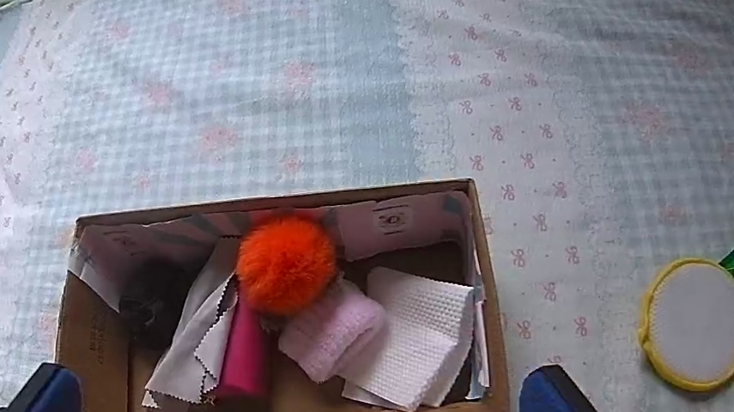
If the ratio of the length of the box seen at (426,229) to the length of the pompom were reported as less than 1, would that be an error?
yes

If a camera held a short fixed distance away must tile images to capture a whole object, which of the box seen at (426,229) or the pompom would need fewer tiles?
the pompom

